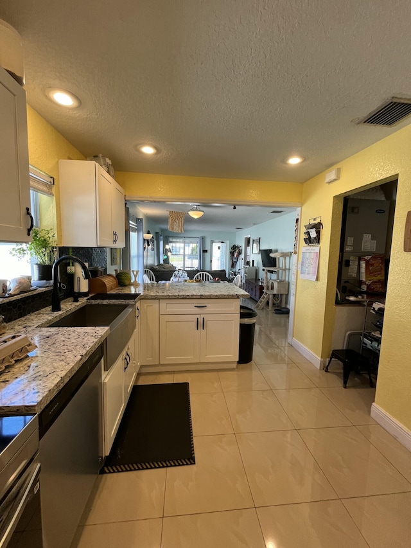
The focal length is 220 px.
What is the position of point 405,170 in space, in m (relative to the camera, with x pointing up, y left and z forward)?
(0.79, -1.54, 1.72)

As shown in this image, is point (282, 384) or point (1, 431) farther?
point (282, 384)

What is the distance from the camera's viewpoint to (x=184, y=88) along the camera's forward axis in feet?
4.55

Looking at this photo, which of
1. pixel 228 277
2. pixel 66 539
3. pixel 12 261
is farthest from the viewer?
pixel 228 277

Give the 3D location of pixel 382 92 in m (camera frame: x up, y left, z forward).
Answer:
(1.10, -1.07, 1.36)

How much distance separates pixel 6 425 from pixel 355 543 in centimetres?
166

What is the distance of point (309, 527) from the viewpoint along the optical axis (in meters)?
1.17

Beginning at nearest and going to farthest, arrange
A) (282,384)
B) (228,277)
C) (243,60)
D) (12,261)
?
(243,60) → (12,261) → (282,384) → (228,277)

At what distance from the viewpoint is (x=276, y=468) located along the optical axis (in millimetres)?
1480

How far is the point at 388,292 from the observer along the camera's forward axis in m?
1.87

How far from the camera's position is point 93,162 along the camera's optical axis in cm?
198

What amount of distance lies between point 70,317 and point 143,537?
143 centimetres

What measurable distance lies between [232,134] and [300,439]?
8.20 ft

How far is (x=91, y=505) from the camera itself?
1246mm

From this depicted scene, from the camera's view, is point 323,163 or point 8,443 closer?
point 8,443

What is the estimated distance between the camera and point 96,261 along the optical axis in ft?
9.06

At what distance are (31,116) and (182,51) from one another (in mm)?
1218

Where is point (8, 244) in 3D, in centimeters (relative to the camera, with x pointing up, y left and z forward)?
(21, 138, 157)

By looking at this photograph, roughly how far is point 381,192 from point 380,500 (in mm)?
3164

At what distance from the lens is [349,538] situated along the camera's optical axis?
113 centimetres

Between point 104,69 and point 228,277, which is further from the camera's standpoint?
point 228,277

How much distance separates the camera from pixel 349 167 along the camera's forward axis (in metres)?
2.31

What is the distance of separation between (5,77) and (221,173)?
2.16 meters
